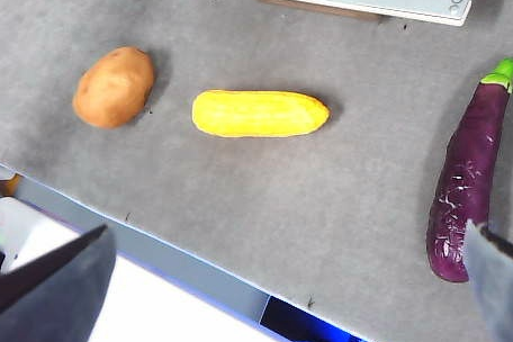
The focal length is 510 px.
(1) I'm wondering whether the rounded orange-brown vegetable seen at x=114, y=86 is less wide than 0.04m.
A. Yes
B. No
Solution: B. No
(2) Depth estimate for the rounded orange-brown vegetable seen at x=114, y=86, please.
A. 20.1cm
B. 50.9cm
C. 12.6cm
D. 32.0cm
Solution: B. 50.9cm
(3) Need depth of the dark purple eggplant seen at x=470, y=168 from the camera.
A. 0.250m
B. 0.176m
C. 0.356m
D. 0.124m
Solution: C. 0.356m
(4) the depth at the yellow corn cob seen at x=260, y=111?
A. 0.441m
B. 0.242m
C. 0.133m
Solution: A. 0.441m
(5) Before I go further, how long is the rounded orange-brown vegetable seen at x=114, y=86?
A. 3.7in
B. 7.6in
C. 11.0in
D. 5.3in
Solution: A. 3.7in
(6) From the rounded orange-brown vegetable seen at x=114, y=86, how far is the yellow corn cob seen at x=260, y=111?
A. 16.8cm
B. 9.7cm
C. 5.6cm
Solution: A. 16.8cm
